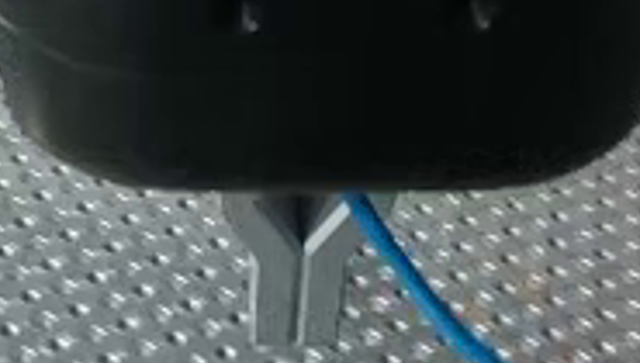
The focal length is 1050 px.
1. how far away is the point at (160, 250) from the point at (43, 343)
Answer in cm. Answer in a sentence.
The segment joining the point at (43, 343) and the point at (160, 250) has a length of 7.1cm.
2. Measure the straight-line distance from the point at (29, 222) to the point at (233, 288). Answer in cm. Answer in a sentence.
Measured point to point, the point at (29, 222) and the point at (233, 288) are 9.2cm apart.
3. what is distance of the point at (233, 288) to the camera
Answer in cm. Answer in a sentence.
The camera's distance to the point at (233, 288) comes out to 42.2cm.
4. please estimate depth for the point at (15, 216)
Answer in cm. Answer in a sentence.
The depth of the point at (15, 216) is 43.5cm.
5. Tell me how far into the scene the point at (29, 222) sits, measured from the camera. Answer in cm. Answer in a sentence.
Judging by eye, the point at (29, 222) is 43.4cm from the camera.
6. Looking at this photo, what's the depth of the point at (475, 309) in cm? Answer in a sentence.
The point at (475, 309) lies at roughly 43.7cm from the camera.
